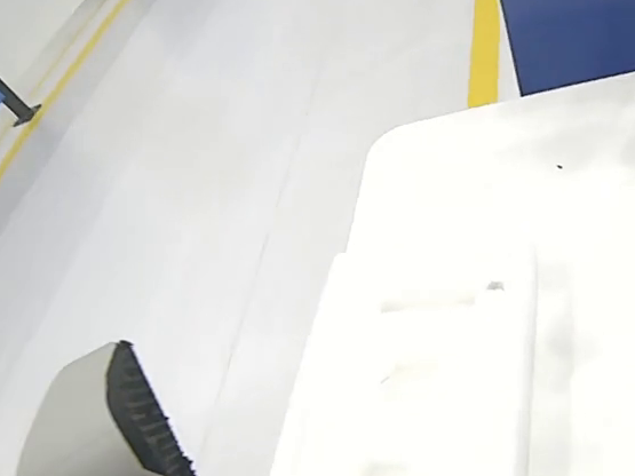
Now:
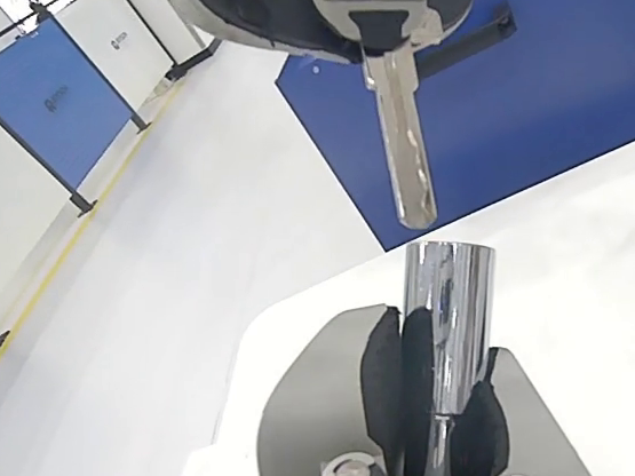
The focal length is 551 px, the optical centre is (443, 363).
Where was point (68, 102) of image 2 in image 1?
out of view
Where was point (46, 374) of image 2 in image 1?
[83, 158]
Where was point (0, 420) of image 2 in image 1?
[33, 197]
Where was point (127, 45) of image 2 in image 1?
out of view
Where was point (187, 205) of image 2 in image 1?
out of view
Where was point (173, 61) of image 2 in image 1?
out of view
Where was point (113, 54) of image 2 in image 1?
out of view
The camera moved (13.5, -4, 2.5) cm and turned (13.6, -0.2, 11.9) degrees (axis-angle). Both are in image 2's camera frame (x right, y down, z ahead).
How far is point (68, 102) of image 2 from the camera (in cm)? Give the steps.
In image 1: out of view, so can't triangulate
Depth by eye ≈ 409.9 cm
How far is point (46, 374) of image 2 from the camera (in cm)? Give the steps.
In image 1: (83, 158)
Lens distortion: too large to triangulate
Depth by eye ≈ 243.4 cm
